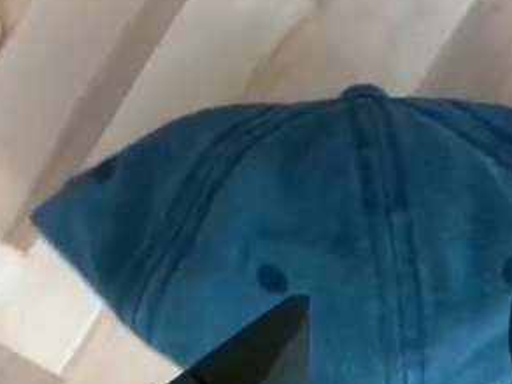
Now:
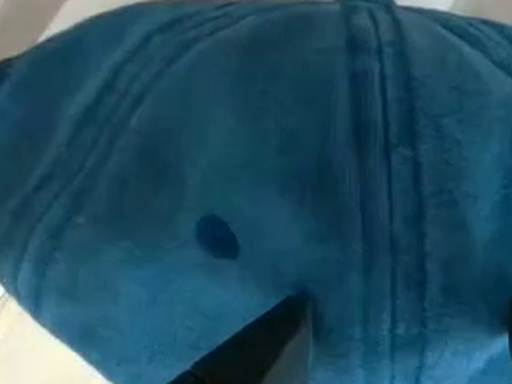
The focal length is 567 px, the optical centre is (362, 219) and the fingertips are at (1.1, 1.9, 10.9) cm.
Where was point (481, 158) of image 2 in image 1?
[452, 213]
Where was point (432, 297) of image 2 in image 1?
[428, 310]
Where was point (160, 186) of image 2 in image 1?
[232, 247]
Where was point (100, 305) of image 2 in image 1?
[194, 332]
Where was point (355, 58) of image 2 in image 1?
[360, 150]
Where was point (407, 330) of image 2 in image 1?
[412, 334]
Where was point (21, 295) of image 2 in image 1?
[138, 329]
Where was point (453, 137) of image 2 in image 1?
[432, 201]
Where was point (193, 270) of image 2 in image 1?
[257, 303]
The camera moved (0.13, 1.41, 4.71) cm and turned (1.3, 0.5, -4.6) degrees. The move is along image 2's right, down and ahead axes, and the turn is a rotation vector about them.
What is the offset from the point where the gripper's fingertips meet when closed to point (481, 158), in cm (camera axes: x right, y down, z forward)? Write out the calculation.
Same point in image 1: (452, 213)
Lens distortion: small
Corrected for the turn = (452, 213) rotated by (-1.3, -0.5, 4.6) degrees = (447, 233)
Disparity in y = 233 − 158 = 75 px
Pixels from centre = 233 − 219 = 14 px
Depth = (focal length × move down − pixels from centre × move ahead) / disparity = (567 × 1.41 − 14 × 4.71) / 75 = (799.47 − 65.94) / 75 = 733.53 / 75 = 9.8 cm
Right of the camera = (x − centre x) × depth / focal length = (481 − 362) × 9.8 / 567 = 2.1 cm
Down from the camera = (y − centre y) × depth / focal length = (158 − 219) × 9.8 / 567 = -1.1 cm
From the fingertips = (right, down, depth) − fingertips = (2.1, -1.1, 9.8) − (1.1, 1.9, 10.9) = (1.0, -3.0, -1.1) cm
Would closing now pinch that exact spot? no
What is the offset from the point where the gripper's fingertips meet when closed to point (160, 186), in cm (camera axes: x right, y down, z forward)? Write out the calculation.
Same point in image 1: (232, 247)
Lens distortion: small
Corrected for the turn = (232, 247) rotated by (-1.3, -0.5, 4.6) degrees = (224, 249)
Disparity in x = 224 − 160 = 64 px
Pixels from centre = 224 − 362 = -138 px
Depth = (focal length × move right − pixels from centre × move ahead) / disparity = (567 × 0.13 − (-138) × 4.71) / 64 = (73.71 − (-649.98)) / 64 = 723.69 / 64 = 11.3 cm
Right of the camera = (x − centre x) × depth / focal length = (160 − 362) × 11.3 / 567 = -4.0 cm
Down from the camera = (y − centre y) × depth / focal length = (186 − 219) × 11.3 / 567 = -0.7 cm
From the fingertips = (right, down, depth) − fingertips = (-4.0, -0.7, 11.3) − (1.1, 1.9, 10.9) = (-5.1, -2.6, 0.4) cm
Would closing now pinch that exact spot? no
